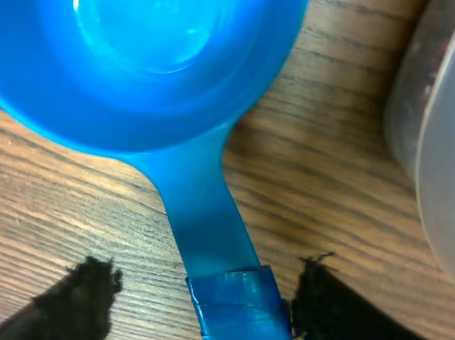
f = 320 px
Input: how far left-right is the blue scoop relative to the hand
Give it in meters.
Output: left by 0.027 metres
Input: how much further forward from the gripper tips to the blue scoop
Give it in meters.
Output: ~0.041 metres
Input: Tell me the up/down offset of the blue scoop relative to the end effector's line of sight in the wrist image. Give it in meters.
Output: up by 0.055 metres
